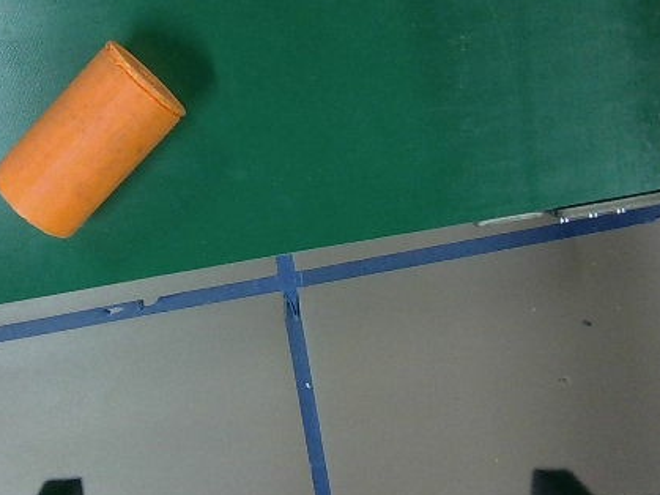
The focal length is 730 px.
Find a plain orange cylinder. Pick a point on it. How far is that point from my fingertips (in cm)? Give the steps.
Where the fingertips would meet: at (302, 491), depth ≈ 16.0 cm
Plain orange cylinder: at (104, 125), depth ≈ 32.2 cm
Forward = object depth − fingertip depth = 32.2 − 16.0 = 16.2 cm
Right of the fingertips ≈ -7.5 cm
Down from the fingertips ≈ -10.2 cm
Distance = √(forward² + right² + down²) = √(16.2² + (-7.5)² + (-10.2)²) = 20.6 cm
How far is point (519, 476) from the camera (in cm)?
46.4
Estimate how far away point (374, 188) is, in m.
0.35
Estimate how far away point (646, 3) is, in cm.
33.7
